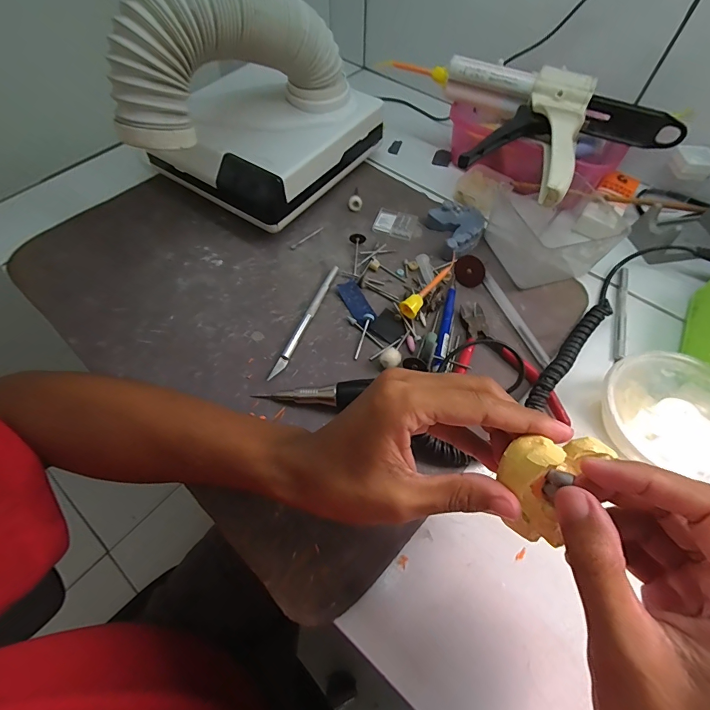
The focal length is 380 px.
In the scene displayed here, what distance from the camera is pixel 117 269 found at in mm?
387

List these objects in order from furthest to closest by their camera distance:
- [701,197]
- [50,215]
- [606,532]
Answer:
1. [50,215]
2. [701,197]
3. [606,532]

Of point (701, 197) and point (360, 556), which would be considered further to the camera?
point (701, 197)

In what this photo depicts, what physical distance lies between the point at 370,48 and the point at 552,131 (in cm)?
37.6

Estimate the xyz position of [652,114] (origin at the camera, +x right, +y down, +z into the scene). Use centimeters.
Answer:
(29.7, -24.0, 37.9)

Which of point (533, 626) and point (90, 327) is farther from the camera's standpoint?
point (90, 327)

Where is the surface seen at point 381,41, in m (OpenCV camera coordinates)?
(0.040, -0.480, 0.582)

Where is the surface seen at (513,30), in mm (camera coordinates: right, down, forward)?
(233, -477, 557)

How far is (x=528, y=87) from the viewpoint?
0.390 metres

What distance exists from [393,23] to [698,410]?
635 mm

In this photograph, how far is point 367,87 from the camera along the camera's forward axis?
61.7 cm

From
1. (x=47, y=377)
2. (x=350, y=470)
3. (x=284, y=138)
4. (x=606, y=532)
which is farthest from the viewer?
(x=284, y=138)

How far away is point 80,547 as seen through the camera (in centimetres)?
86.6

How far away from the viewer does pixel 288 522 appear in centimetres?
27.3

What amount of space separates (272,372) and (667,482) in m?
0.267

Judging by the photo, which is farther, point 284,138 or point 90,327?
point 284,138

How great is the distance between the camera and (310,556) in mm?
264

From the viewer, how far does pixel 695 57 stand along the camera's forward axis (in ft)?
1.266

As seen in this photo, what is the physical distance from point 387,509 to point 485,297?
25.6cm

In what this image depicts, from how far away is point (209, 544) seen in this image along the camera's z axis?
0.537 meters

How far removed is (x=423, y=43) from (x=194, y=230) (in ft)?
1.545

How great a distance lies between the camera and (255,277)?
38.8 centimetres

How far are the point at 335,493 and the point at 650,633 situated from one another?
13.8 centimetres
